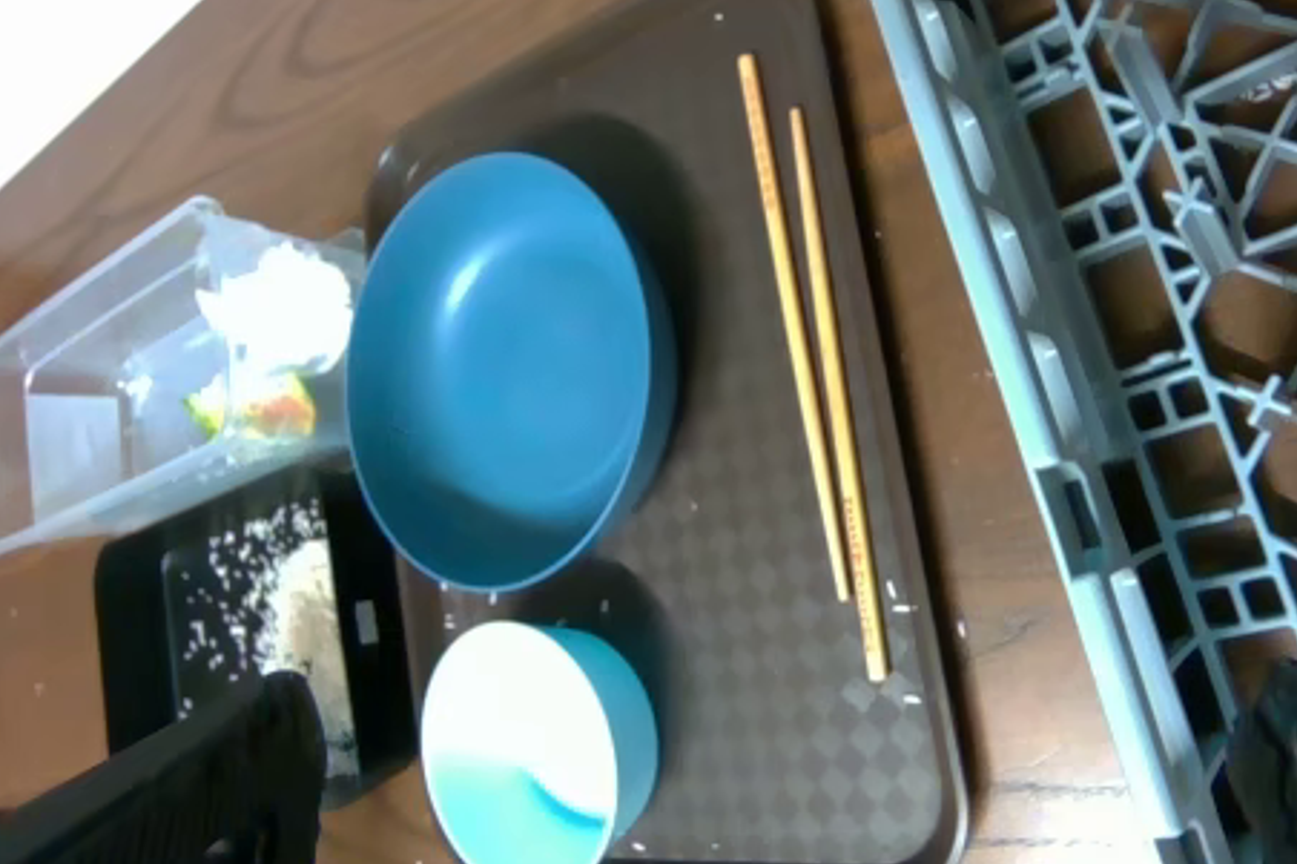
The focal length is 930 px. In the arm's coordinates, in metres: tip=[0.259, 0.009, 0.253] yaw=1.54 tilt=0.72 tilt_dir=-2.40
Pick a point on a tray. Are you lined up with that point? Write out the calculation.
Tray: pixel (810, 796)
Spot straight below the gripper: (1121, 575)
Gap right in the picture ≈ -0.139 m
Gap up in the picture ≈ -0.107 m
Picture right, in the arm's axes = (cos(yaw), sin(yaw)) = (cos(1.54), sin(1.54)) = (0.031, 1.000)
Picture up, in the arm's axes = (-sin(yaw), cos(yaw)) = (-1.000, 0.031)
Move = gap right * picture right + gap up * picture up = -0.139 * (0.031, 1.000) + (-0.107) * (-1.000, 0.031) = (0.103, -0.142) m
Goal = tip + move = (0.259, 0.009) + (0.103, -0.142) = (0.362, -0.133) m
Distance to move = sqrt(0.103^2 + (-0.142)^2) = 0.175 m
Lined up (within 0.02 m)? 0.175 >= 0.02, so no
